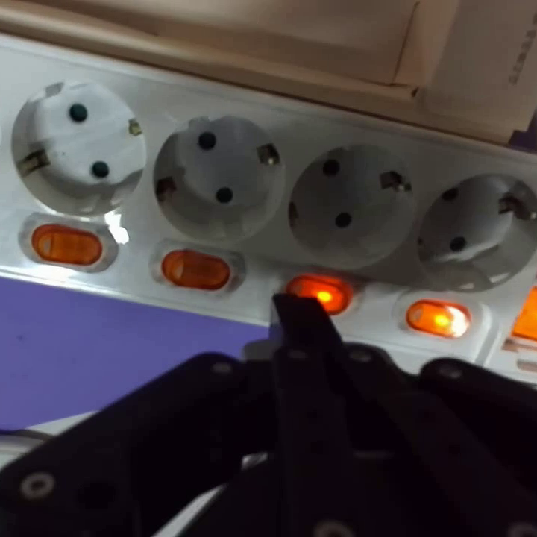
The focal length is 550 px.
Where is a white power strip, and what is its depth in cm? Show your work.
Position in the image: (385, 206)
Opposite edges: (166, 306), (214, 83)
Size in pixels = √((214 − 166)² + (306 − 83)²) = 228 px
Real size ≈ 7.2 cm
Distance from the camera = focal length × real size / size in pixels = 550 × 7.2 / 228 = 17.4 cm
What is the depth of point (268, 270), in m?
0.18
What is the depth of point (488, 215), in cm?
17.7
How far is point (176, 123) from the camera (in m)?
0.16
